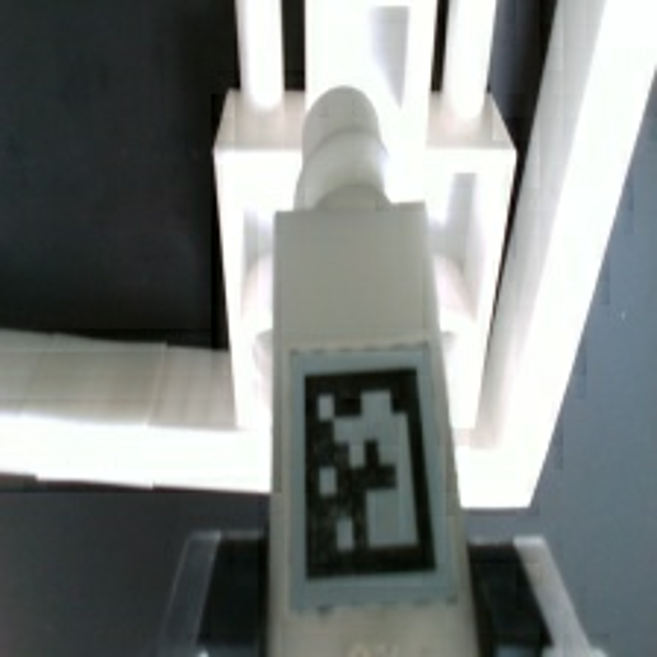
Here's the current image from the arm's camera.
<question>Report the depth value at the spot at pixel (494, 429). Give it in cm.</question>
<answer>That's 21.0 cm.</answer>
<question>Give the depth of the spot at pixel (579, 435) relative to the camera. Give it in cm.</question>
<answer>23.9 cm or so.</answer>
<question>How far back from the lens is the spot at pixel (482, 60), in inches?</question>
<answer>6.0 in.</answer>
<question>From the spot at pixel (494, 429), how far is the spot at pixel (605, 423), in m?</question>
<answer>Straight line: 0.071 m.</answer>
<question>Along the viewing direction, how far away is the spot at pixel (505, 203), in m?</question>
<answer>0.162 m.</answer>
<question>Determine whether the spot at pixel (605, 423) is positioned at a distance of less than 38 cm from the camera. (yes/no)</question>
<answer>Yes</answer>
